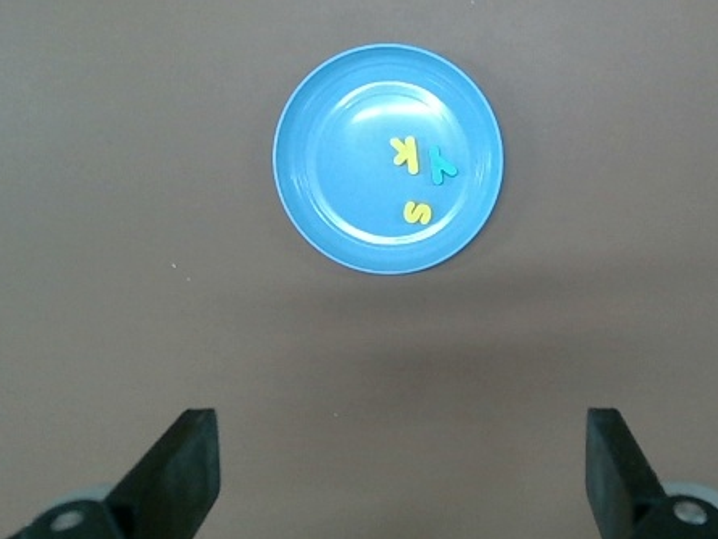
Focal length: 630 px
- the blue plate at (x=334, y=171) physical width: 19.9 centimetres.
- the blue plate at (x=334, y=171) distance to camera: 55.2 centimetres.
